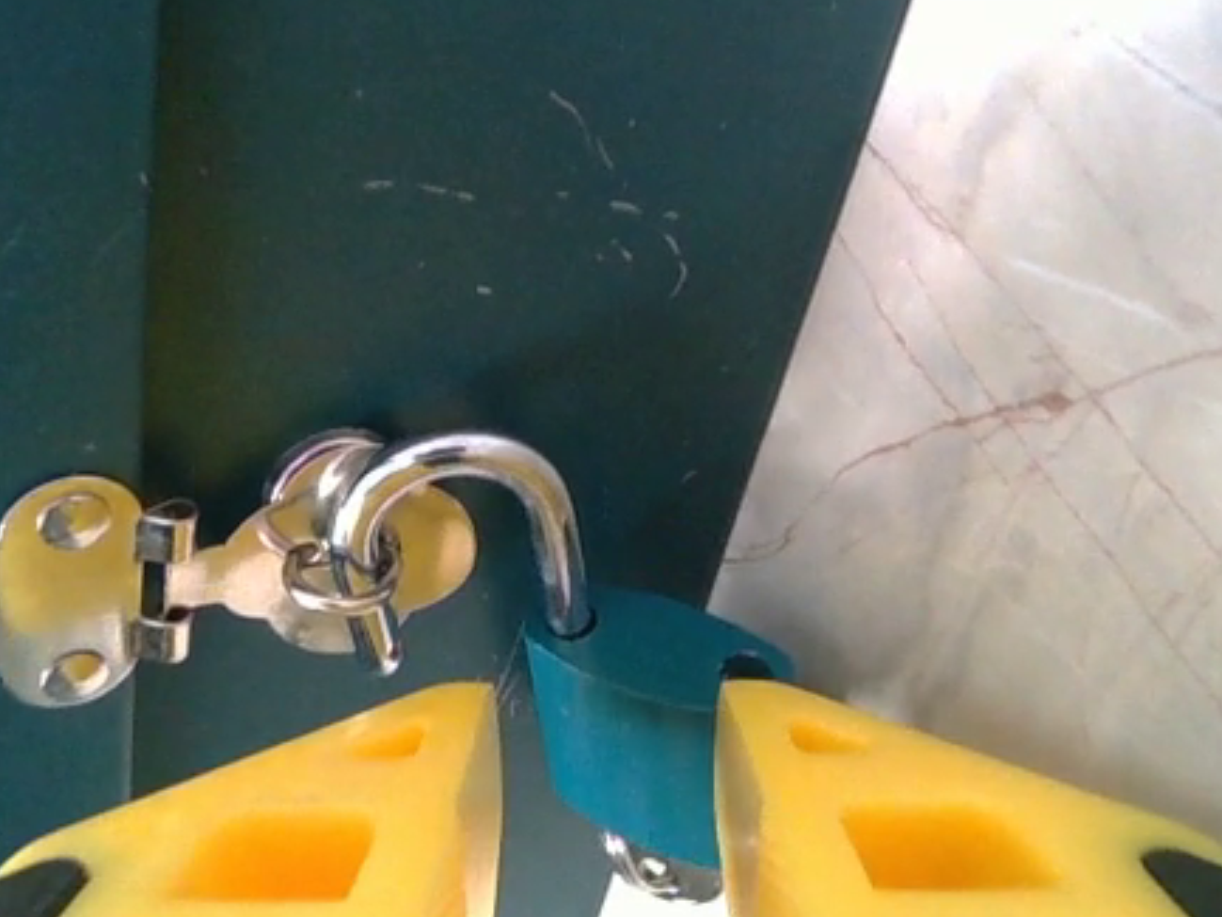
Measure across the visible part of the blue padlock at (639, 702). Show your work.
Real size: about 2.2 cm
Edge pixels: (594, 822), (678, 601)
Apparent size = sqrt((678 - 594)^2 + (822 - 601)^2) = 236 px
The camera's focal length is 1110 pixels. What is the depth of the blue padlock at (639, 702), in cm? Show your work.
Depth = focal length * real size / apparent size = 1110 * 2.2 / 236 = 10.3 cm
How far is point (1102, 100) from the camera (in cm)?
7.7
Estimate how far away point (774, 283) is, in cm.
10.1
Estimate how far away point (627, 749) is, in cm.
9.9
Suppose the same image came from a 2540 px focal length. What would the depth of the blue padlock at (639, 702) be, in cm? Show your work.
Depth = focal length * real size / apparent size = 2540 * 2.2 / 236 = 23.7 cm
